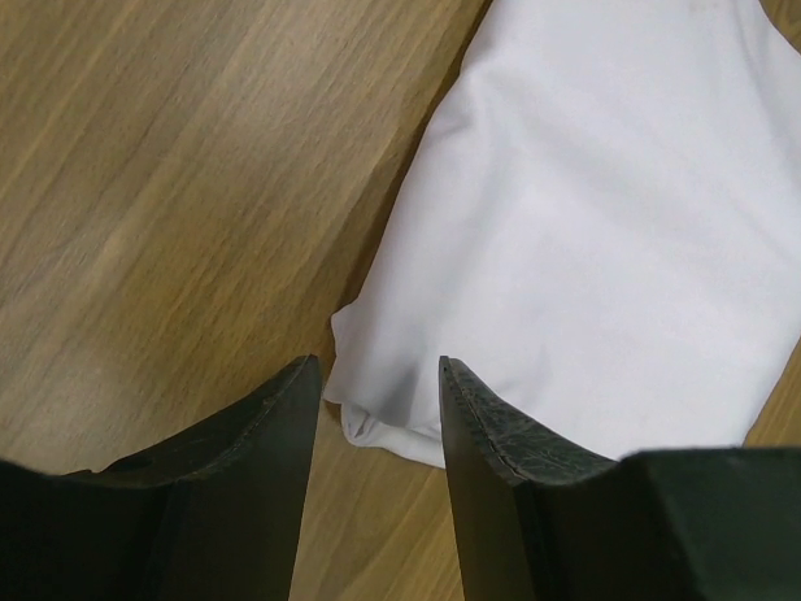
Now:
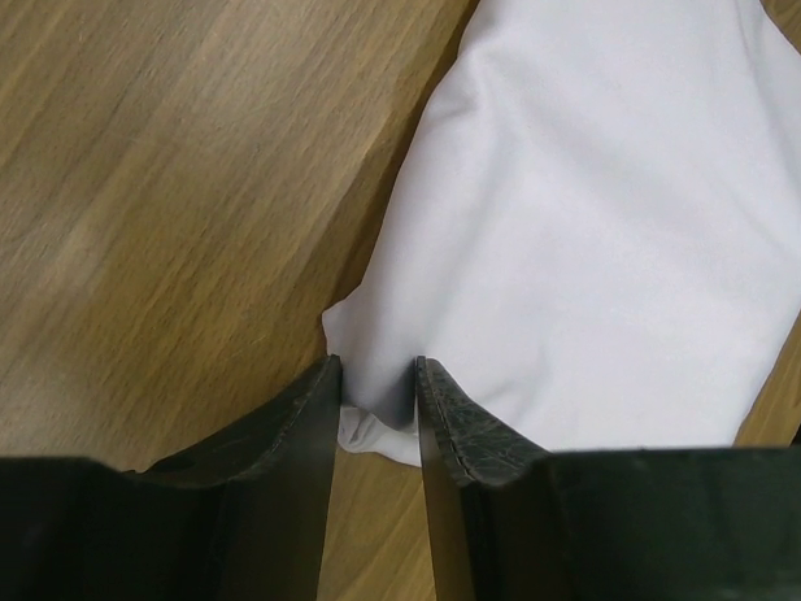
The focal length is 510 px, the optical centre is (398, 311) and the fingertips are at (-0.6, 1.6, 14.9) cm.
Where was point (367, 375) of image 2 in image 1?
[369, 374]
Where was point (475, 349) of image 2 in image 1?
[476, 351]
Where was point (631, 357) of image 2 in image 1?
[633, 360]
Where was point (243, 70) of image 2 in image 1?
[260, 94]
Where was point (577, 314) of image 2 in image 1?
[577, 319]
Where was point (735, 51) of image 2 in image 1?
[735, 65]
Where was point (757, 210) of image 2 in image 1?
[762, 218]
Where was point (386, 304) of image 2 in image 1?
[387, 308]
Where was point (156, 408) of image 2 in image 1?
[179, 401]
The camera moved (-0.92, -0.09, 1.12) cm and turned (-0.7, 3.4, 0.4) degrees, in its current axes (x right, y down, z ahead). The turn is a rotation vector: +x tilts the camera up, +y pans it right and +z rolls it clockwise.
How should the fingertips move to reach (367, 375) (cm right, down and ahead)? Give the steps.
Match in image 1: (369, 374)
Lens distortion: small
With the camera's turn undone = (369, 374) rotated by (0.7, -3.4, -0.4) degrees = (339, 368)
Parallax in x = 339 - 367 = -28 px
Pixels from centre = 339 - 398 = -59 px
Depth = (focal length × move right - pixels from centre × move ahead) / parallax = (510 × (-0.92) - (-59) × 1.12) / (-28) = (-469.2 - (-66.08)) / (-28) = -403.12 / (-28) = 14.4 cm
Right of the camera = (x - centre x) × depth / focal length = (367 - 398) × 14.4 / 510 = -0.9 cm
Down from the camera = (y - centre y) × depth / focal length = (375 - 311) × 14.4 / 510 = 1.8 cm
From the fingertips = (right, down, depth) - fingertips = (-0.9, 1.8, 14.4) - (-0.6, 1.6, 14.9) = (-0.3, 0.2, -0.5) cm
Between the fingers? yes
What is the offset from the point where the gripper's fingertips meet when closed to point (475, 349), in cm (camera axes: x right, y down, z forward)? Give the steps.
Match in image 1: (476, 351)
Lens distortion: small
With the camera's turn undone = (476, 351) rotated by (0.7, -3.4, -0.4) degrees = (445, 344)
Parallax in x = 445 - 475 = -30 px
Pixels from centre = 445 - 398 = 47 px
Depth = (focal length × move right - pixels from centre × move ahead) / parallax = (510 × (-0.92) - 47 × 1.12) / (-30) = (-469.2 - 52.64) / (-30) = -521.84 / (-30) = 17.4 cm
Right of the camera = (x - centre x) × depth / focal length = (475 - 398) × 17.4 / 510 = 2.6 cm
Down from the camera = (y - centre y) × depth / focal length = (349 - 311) × 17.4 / 510 = 1.3 cm
From the fingertips = (right, down, depth) - fingertips = (2.6, 1.3, 17.4) - (-0.6, 1.6, 14.9) = (3.2, -0.3, 2.5) cm
Between the fingers? no
